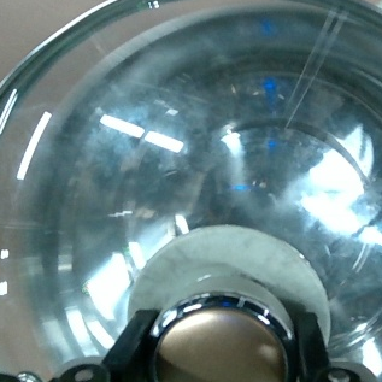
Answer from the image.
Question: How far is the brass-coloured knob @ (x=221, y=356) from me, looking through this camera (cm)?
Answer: about 13.4 centimeters

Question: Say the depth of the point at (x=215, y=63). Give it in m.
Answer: about 0.173 meters

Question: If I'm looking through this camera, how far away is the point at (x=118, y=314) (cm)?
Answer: about 19.9 centimeters

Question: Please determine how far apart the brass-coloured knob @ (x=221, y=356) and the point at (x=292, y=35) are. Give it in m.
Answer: about 0.110 meters

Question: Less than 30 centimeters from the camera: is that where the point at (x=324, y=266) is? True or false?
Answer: true

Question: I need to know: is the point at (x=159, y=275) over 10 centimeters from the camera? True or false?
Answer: true

